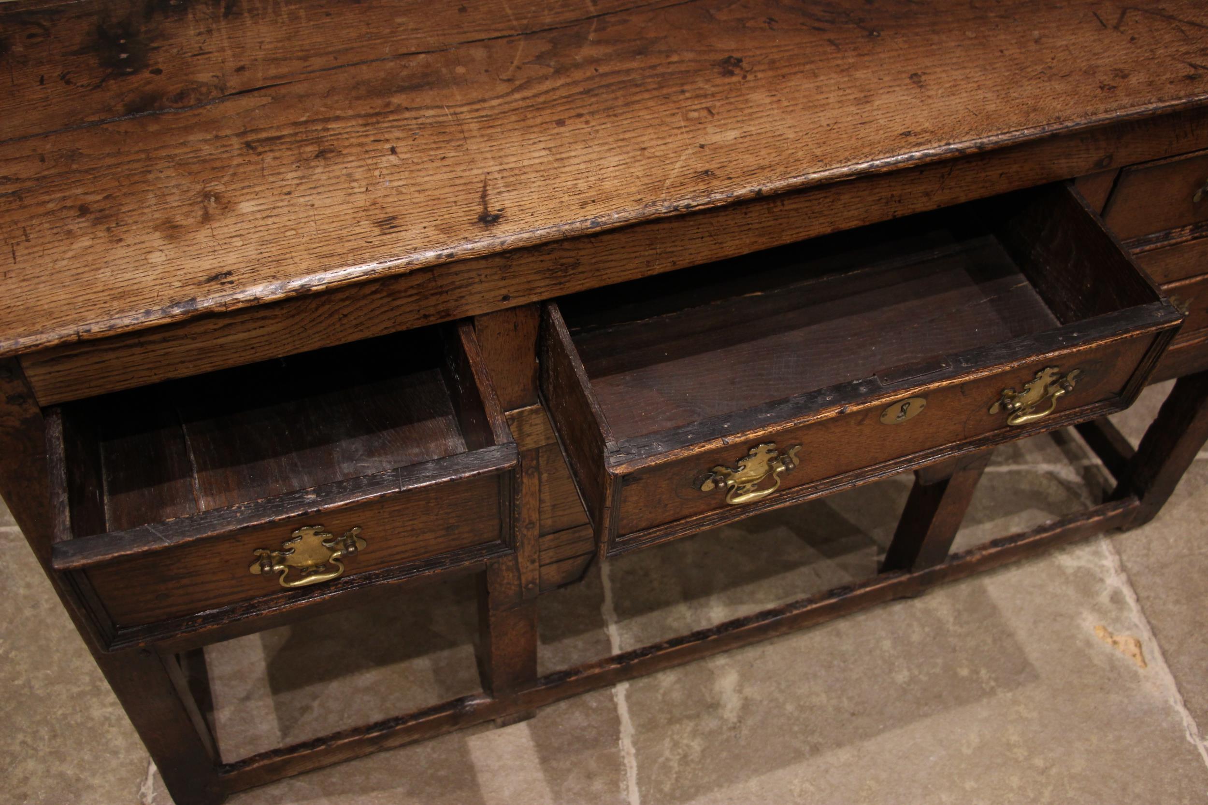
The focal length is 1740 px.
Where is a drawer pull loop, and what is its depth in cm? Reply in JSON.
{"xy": [309, 555], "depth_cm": 147.6}
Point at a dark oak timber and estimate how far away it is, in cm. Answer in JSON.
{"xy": [670, 651], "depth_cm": 192.6}
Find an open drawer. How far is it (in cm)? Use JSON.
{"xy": [841, 359], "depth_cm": 169.5}
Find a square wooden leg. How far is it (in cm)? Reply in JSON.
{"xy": [934, 513], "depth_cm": 190.0}
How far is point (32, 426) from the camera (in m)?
1.472
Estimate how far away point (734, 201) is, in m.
1.515
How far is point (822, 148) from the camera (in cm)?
155.4
